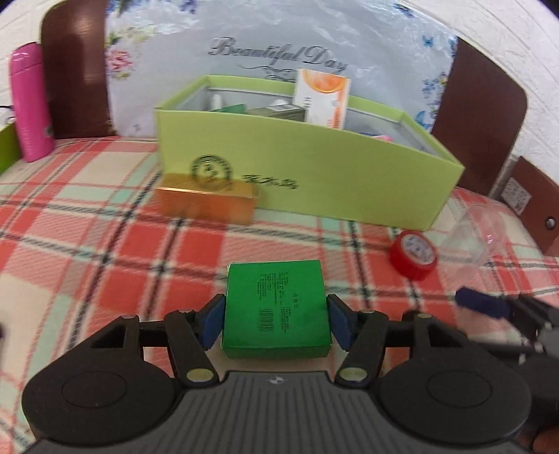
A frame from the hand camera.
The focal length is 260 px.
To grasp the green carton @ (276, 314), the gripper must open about 5.4 cm.
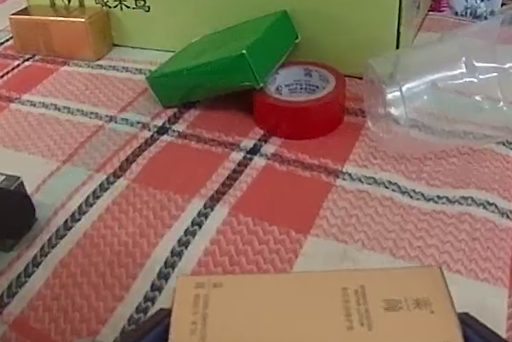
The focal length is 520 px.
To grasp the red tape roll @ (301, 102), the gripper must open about 4.3 cm.
